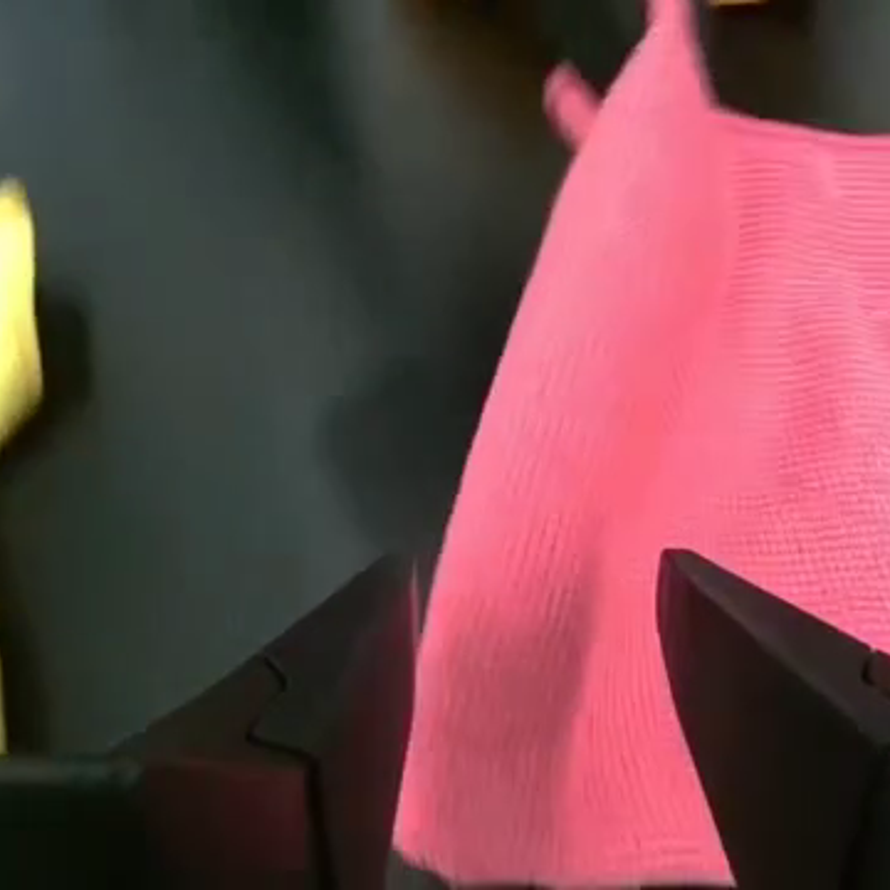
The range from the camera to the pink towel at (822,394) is 150 millimeters.
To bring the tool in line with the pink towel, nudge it right.
